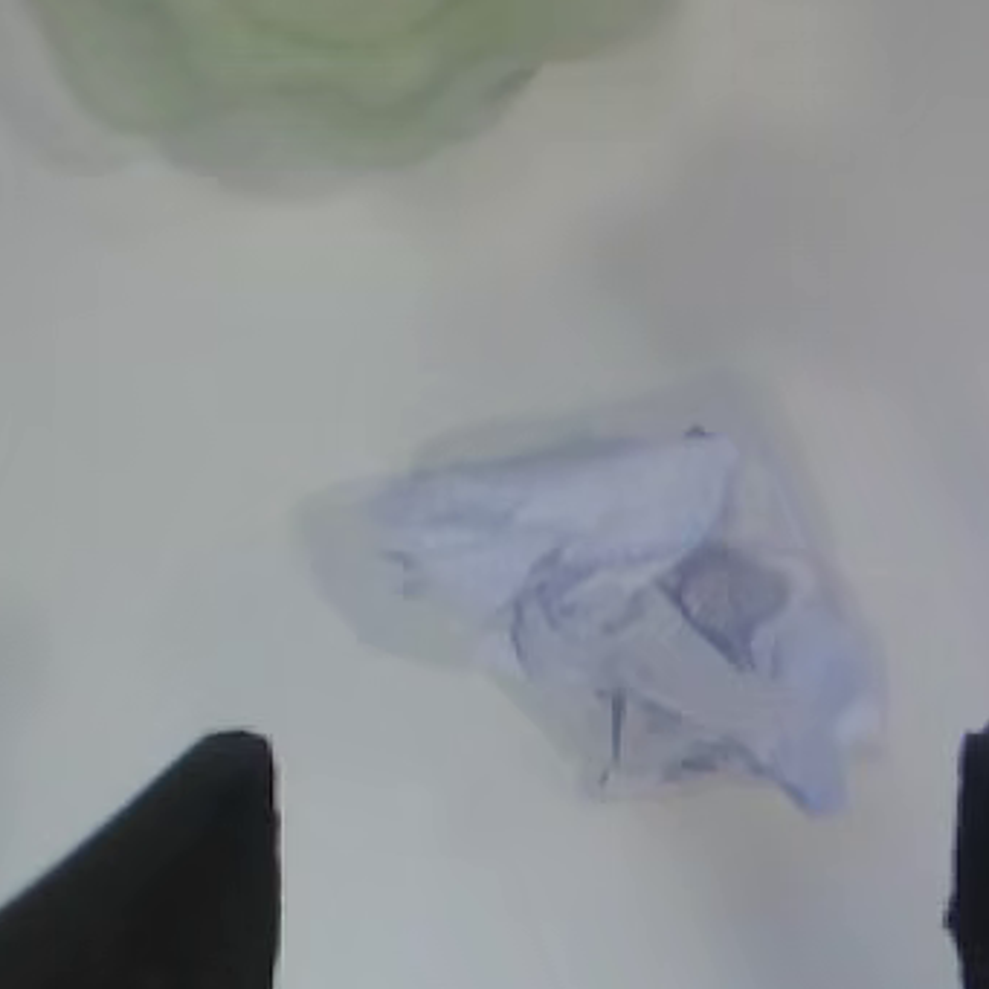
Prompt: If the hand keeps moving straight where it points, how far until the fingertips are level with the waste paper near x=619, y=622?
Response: About 199 mm

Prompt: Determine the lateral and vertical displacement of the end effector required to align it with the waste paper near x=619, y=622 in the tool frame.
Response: 3 mm right, then 86 mm down

